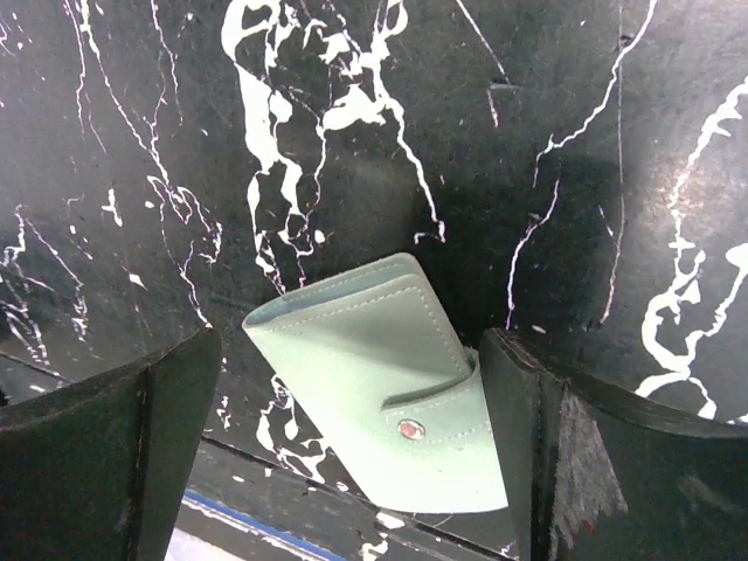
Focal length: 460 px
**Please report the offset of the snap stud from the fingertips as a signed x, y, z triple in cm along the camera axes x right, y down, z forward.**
(2.1, 3.4, 1.2)

